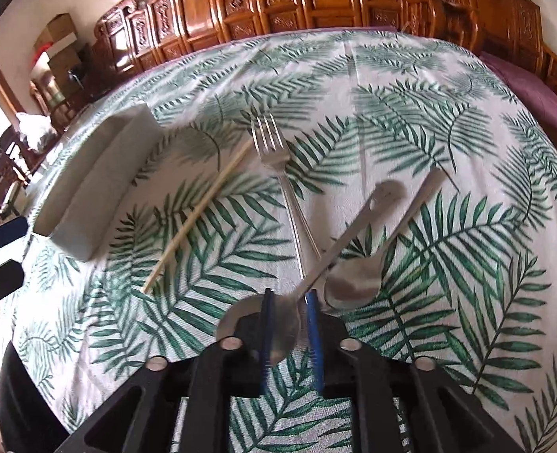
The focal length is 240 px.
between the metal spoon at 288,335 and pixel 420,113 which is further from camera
Pixel 420,113, by depth.
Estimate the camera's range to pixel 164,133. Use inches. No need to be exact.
Depth: 11 inches.
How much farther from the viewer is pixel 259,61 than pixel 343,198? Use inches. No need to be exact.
I'd say 8 inches.
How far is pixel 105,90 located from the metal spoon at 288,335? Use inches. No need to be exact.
83 inches or so.
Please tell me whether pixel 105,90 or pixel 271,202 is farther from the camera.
Pixel 105,90 is further.
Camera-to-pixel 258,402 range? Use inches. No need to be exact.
That's 4 inches.
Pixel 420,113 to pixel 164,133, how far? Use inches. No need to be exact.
I get 12 inches.
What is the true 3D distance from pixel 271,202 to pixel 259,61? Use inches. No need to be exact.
It's about 13 inches.
